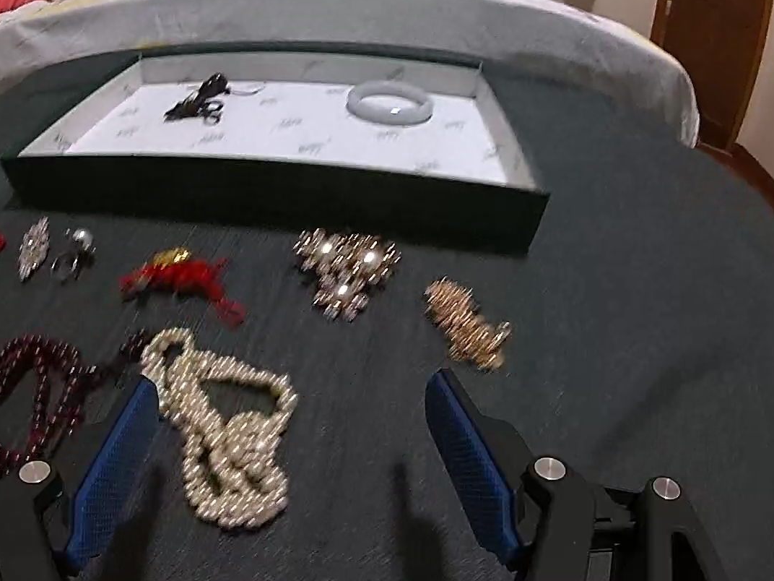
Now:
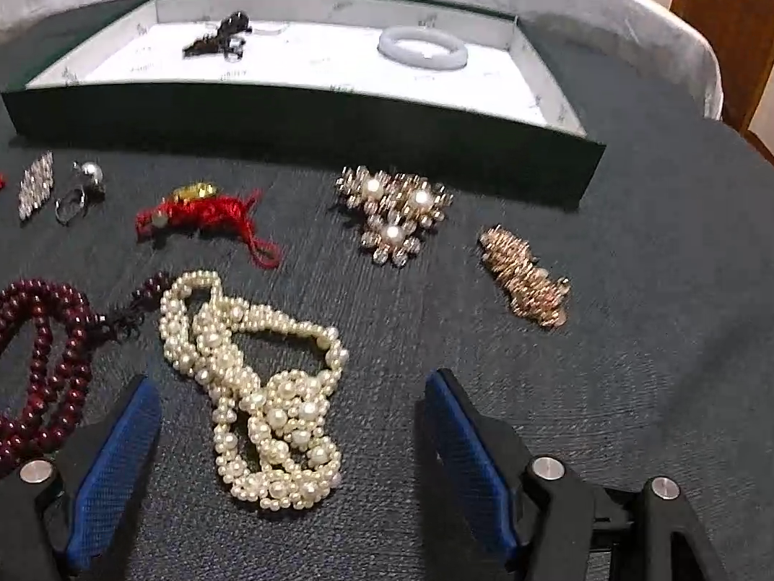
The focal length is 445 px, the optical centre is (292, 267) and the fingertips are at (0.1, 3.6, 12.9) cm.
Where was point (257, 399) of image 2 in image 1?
[219, 436]
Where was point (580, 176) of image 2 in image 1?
[527, 225]
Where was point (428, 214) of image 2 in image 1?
[376, 272]
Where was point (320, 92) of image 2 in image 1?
[282, 163]
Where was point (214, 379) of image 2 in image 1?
[185, 420]
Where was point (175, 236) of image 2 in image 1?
[155, 298]
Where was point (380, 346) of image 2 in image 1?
[327, 391]
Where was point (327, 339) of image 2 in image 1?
[279, 386]
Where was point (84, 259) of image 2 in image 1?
[76, 319]
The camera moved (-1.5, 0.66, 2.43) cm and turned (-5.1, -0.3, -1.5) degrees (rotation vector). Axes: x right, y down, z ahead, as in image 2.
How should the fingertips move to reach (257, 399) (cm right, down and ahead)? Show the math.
Same point in image 1: (219, 436)
Lens distortion: too large to triangulate
Depth by eye: about 11.2 cm
Right of the camera = (x - centre x) * depth / focal length = (257 - 292) * 11.2 / 445 = -0.9 cm
Down from the camera = (y - centre y) * depth / focal length = (399 - 267) * 11.2 / 445 = 3.3 cm
From the fingertips = (right, down, depth) - fingertips = (-0.9, 3.3, 11.2) - (0.1, 3.6, 12.9) = (-1.0, -0.3, -1.7) cm
Between the fingers? yes
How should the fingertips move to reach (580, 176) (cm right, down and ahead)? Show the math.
Same point in image 1: (527, 225)
Lens distortion: too large to triangulate
Depth by eye: about 17.1 cm
Right of the camera: about 13.4 cm
Down from the camera: about -4.2 cm
From the fingertips = (right, down, depth) - fingertips = (13.4, -4.2, 17.1) - (0.1, 3.6, 12.9) = (13.3, -7.8, 4.2) cm
Between the fingers? no
